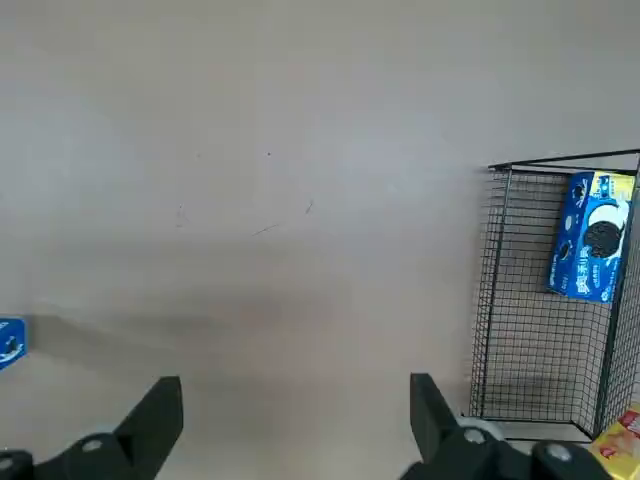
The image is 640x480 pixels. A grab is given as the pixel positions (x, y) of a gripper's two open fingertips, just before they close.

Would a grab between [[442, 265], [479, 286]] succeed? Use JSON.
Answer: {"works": false, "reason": "misses"}

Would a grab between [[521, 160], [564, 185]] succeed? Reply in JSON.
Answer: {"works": false, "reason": "off_balance"}

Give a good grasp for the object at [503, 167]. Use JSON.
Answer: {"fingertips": [[483, 212], [507, 217]]}

